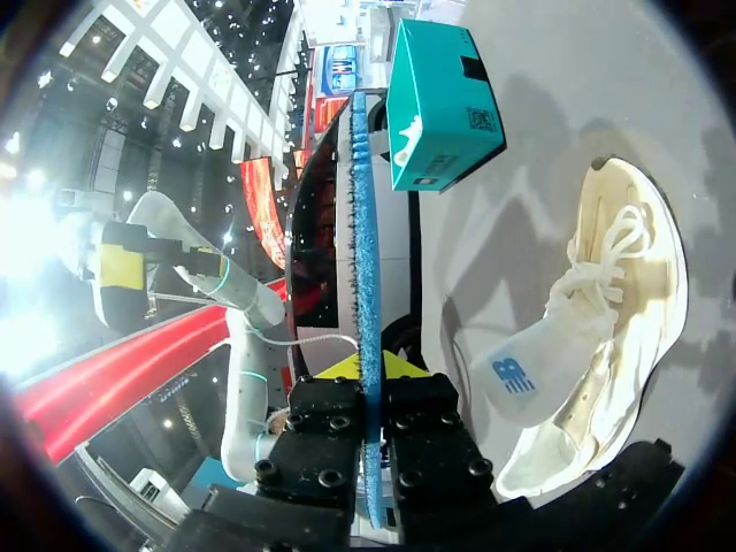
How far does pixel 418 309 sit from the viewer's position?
2.629 m

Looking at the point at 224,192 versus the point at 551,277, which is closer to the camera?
the point at 551,277

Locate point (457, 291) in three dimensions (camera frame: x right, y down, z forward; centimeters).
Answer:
(20.8, 6.7, 58.2)

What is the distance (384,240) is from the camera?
8.419 ft

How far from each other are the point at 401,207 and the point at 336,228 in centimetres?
73.7

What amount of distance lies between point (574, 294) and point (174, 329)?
614.6 centimetres

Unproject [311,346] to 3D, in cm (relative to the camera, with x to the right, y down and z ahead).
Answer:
(-71.8, 94.7, 264.0)

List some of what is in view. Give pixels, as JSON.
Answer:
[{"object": "insole", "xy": [366, 288]}, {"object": "sneaker", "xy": [599, 334]}]

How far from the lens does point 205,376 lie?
4711 mm

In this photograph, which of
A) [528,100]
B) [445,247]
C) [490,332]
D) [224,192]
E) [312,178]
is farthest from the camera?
[224,192]

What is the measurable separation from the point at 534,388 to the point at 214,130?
766.3 cm

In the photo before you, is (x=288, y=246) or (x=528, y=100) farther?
(x=288, y=246)

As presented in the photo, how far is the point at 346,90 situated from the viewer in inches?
228.25

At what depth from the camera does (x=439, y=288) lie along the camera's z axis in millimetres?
731

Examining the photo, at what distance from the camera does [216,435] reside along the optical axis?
448.7cm

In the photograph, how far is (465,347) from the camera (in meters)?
0.525

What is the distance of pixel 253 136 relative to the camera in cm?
622.9

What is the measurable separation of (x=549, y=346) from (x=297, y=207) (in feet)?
8.861
